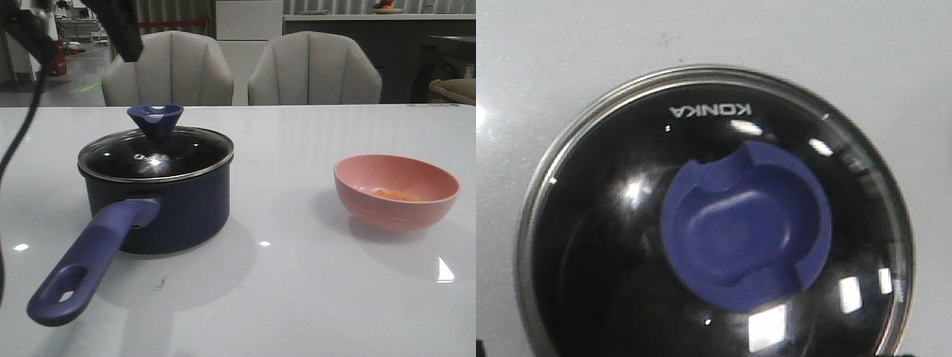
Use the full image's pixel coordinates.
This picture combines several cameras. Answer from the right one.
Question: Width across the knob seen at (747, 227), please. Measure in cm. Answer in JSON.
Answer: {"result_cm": 6.0}

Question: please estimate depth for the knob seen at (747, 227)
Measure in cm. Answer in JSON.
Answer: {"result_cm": 19.9}

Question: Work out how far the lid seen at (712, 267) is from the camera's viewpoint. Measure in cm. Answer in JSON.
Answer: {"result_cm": 19.2}

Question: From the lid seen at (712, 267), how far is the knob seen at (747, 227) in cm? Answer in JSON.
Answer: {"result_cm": 2.0}

